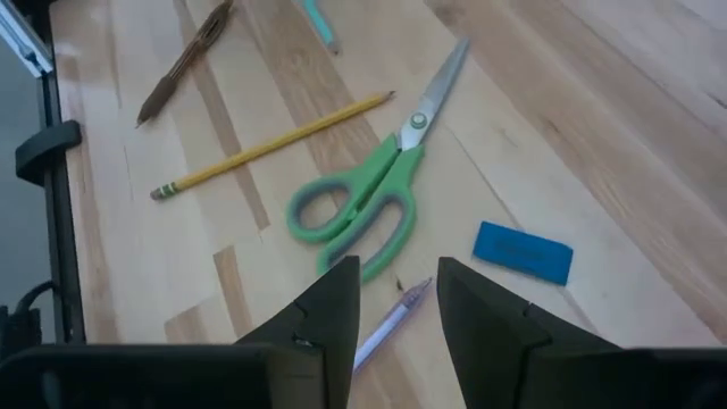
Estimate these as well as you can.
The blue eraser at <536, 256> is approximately 0.021 meters in width.
